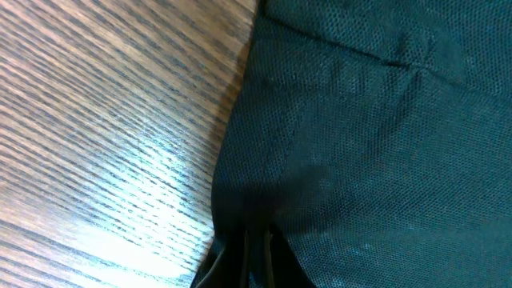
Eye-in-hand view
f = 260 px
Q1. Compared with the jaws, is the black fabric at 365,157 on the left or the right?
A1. right

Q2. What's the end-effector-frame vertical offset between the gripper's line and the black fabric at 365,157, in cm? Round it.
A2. up: 3 cm

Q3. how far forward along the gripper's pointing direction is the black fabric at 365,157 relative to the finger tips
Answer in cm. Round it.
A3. approx. 1 cm

